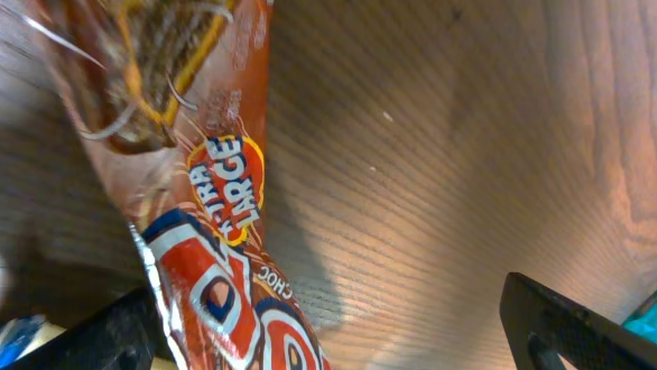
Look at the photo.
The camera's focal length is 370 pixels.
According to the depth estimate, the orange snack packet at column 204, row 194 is 8 cm from the camera.
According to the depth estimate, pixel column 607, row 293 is 37 cm from the camera.
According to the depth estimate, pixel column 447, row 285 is 18 cm from the camera.
